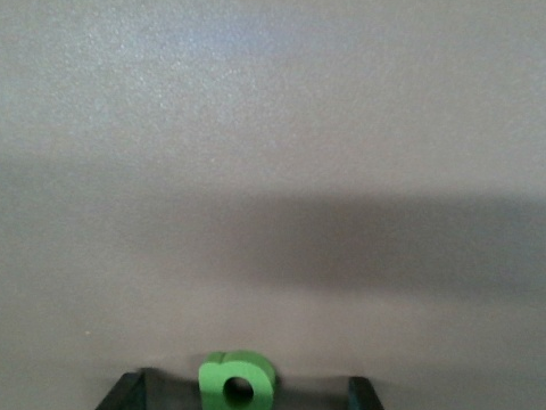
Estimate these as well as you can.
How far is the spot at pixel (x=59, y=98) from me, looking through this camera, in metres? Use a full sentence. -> Relative to the camera, the spot at pixel (x=59, y=98) sits at a depth of 0.144m.
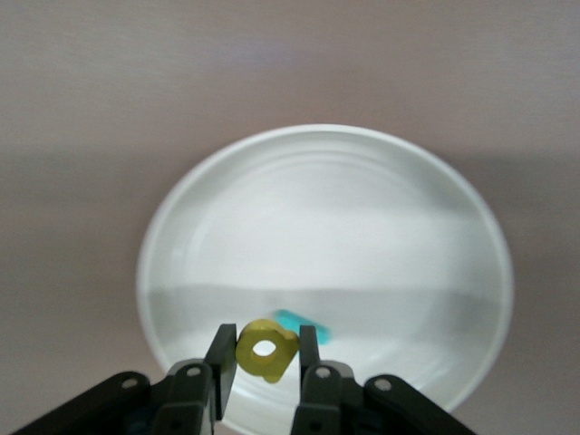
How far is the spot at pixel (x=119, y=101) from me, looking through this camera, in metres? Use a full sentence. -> Relative to the camera, the spot at pixel (x=119, y=101) sits at a depth of 0.189m.
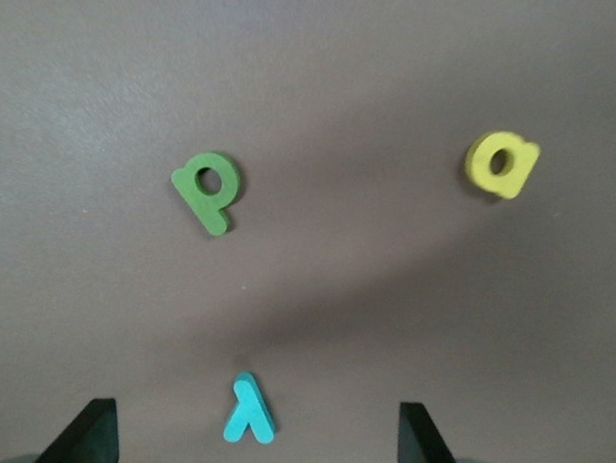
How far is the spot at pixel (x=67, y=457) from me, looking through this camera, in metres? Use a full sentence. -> Relative to the camera, the spot at pixel (x=67, y=457) sits at a depth of 0.114m.
